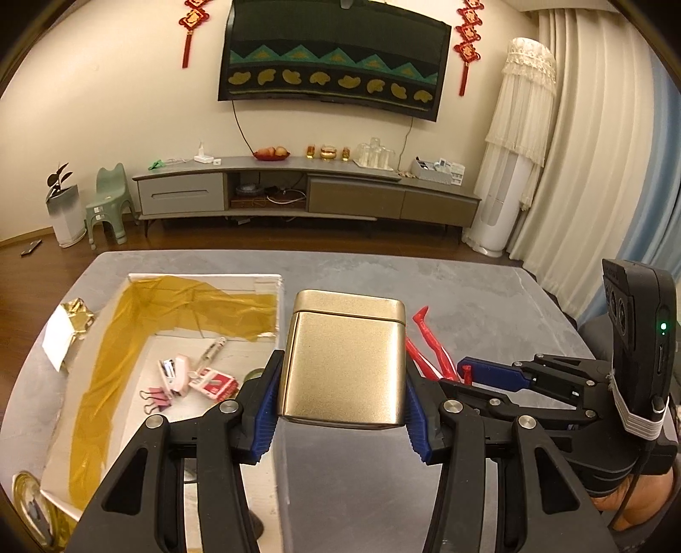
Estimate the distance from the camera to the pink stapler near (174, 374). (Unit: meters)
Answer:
0.28 m
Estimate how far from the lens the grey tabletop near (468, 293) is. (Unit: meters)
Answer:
0.54 m
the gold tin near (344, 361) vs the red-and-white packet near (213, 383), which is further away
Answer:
the red-and-white packet
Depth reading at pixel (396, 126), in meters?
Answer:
1.53 m
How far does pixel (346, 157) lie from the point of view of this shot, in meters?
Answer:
1.63 m
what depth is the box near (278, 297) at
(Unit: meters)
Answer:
0.27 m
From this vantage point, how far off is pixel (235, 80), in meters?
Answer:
1.10 m
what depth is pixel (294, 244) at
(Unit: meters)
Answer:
1.51 m
